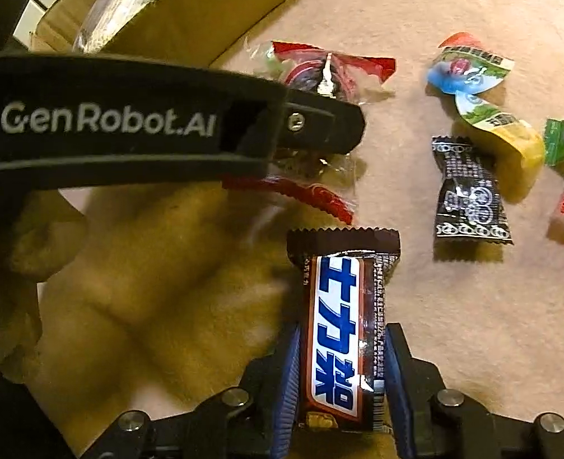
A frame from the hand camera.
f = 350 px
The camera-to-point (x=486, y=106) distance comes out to 11.1 centimetres.
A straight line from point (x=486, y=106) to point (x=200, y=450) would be 14.4 centimetres long.
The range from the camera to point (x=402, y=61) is 13.8 centimetres.
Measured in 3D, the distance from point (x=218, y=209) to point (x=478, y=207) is 10.4 centimetres.
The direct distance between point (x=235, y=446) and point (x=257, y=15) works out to 18.9 centimetres.
